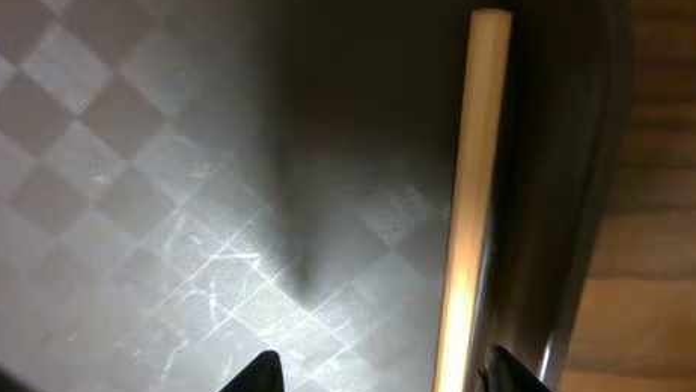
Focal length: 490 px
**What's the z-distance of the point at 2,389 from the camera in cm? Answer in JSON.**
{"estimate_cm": 12.2}

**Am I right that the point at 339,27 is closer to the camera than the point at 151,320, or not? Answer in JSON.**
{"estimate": true}

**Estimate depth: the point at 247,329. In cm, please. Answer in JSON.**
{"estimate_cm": 11.4}

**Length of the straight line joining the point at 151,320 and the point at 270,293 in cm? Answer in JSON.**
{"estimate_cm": 2.9}

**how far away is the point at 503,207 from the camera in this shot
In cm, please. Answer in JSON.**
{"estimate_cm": 10.1}

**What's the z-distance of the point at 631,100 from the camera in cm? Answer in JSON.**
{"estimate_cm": 9.5}

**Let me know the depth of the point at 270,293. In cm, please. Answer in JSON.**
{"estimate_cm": 11.0}

